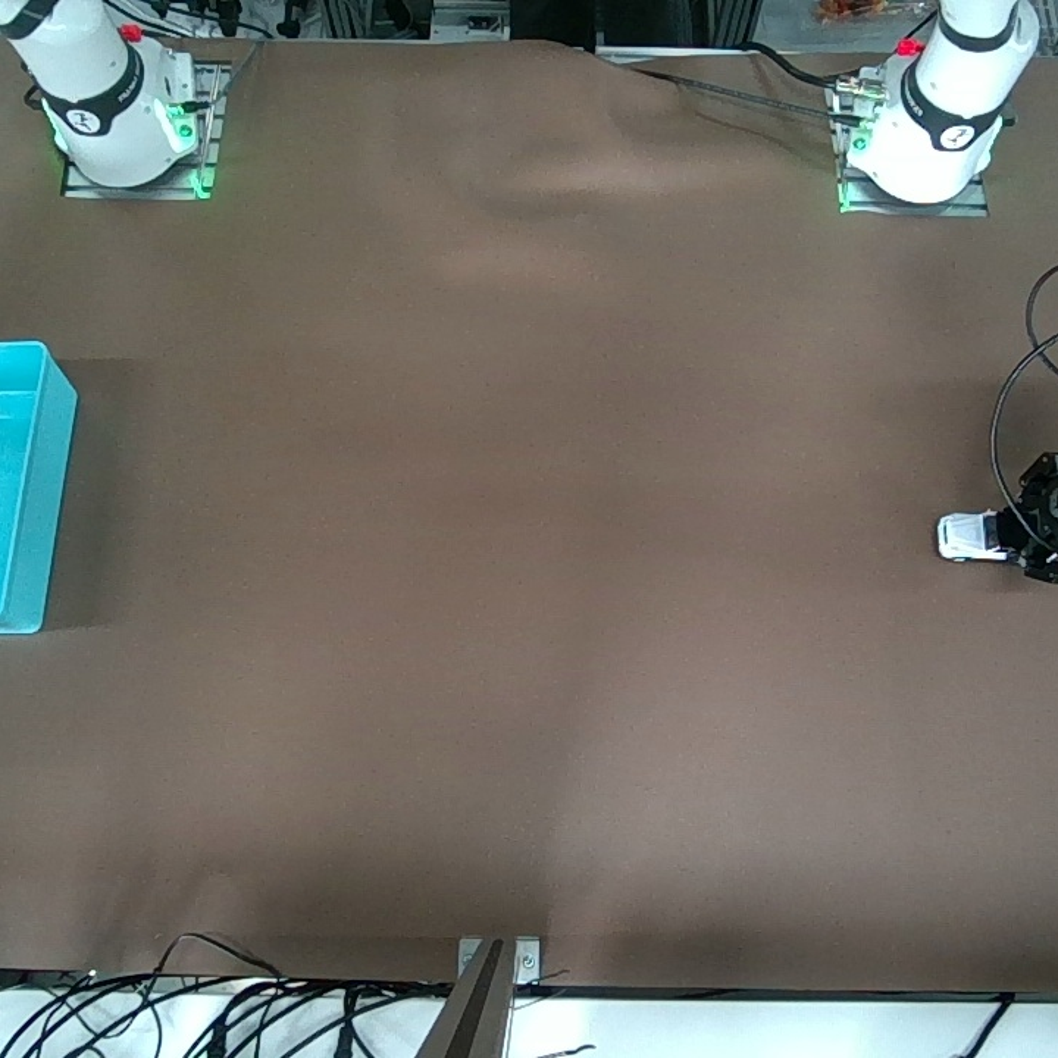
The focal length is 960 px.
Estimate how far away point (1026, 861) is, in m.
0.99
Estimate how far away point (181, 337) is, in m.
1.18
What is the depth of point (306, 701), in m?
1.04
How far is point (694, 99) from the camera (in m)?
1.29
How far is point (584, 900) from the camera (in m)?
0.98
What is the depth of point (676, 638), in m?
1.06
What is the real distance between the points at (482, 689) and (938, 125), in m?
0.85
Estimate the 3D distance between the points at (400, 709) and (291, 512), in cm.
26.4
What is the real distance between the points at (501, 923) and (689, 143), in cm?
97.6
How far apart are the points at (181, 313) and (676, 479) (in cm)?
64.2
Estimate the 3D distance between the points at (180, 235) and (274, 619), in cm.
53.0
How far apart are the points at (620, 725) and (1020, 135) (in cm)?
95.5
